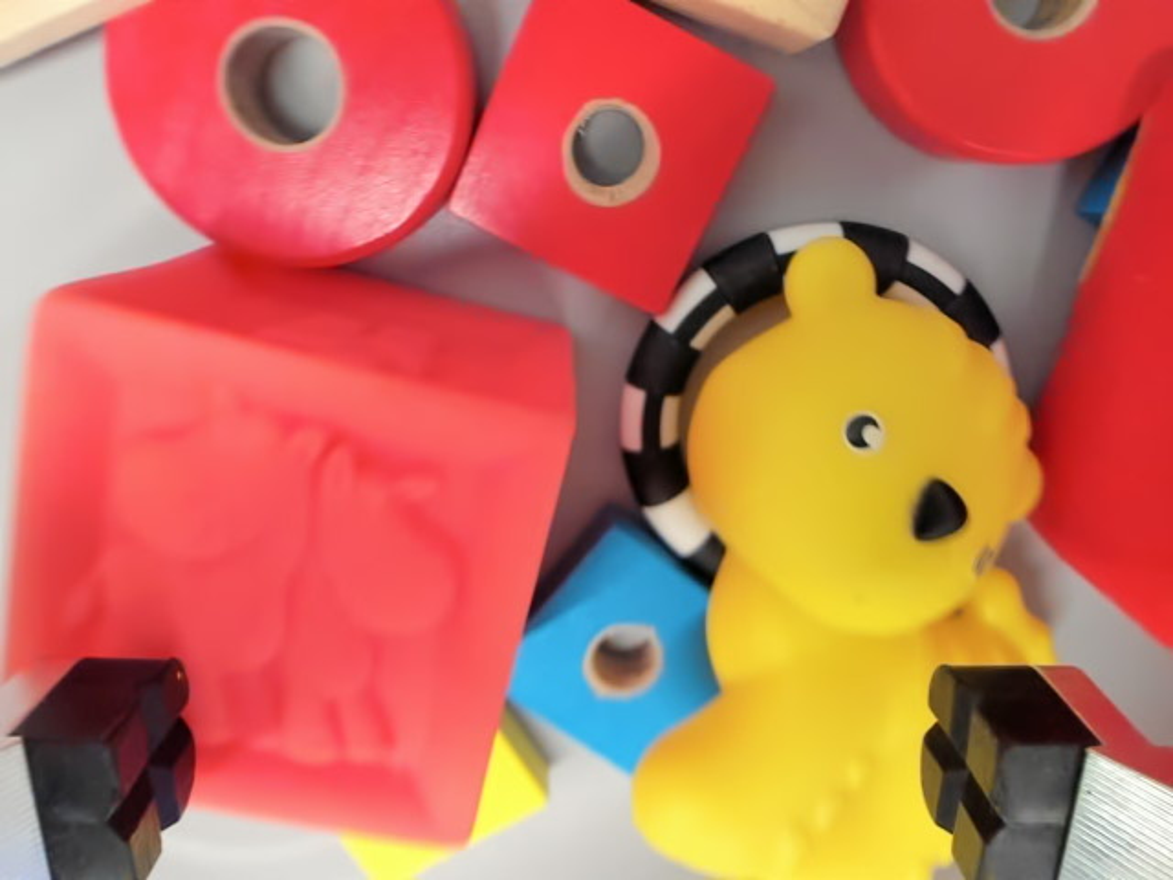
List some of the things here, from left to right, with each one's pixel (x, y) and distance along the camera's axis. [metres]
- red square rubber block: [328, 495]; 0.098 m
- red round wooden block: [394, 149]; 0.124 m
- yellow block: [515, 783]; 0.161 m
- red square rubber block: [532, 178]; 0.131 m
- blue wooden block: [616, 659]; 0.160 m
- black and white ring: [750, 272]; 0.137 m
- yellow bear toy: [862, 466]; 0.115 m
- red block: [950, 77]; 0.124 m
- blue wooden block: [1095, 202]; 0.139 m
- red block: [1104, 422]; 0.128 m

